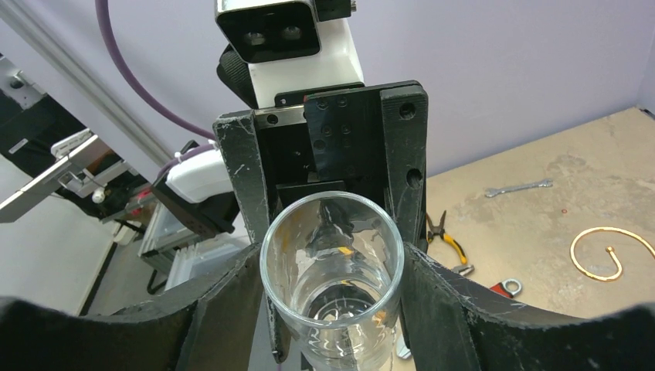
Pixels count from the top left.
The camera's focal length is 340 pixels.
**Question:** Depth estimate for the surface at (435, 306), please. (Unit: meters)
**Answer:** Approximately 0.090 m.

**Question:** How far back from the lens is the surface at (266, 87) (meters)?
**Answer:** Approximately 0.182 m.

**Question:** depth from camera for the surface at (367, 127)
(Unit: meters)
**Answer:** Approximately 0.177 m.

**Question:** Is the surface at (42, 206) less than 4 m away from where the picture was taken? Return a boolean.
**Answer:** True

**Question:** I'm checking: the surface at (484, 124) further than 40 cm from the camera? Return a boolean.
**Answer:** True

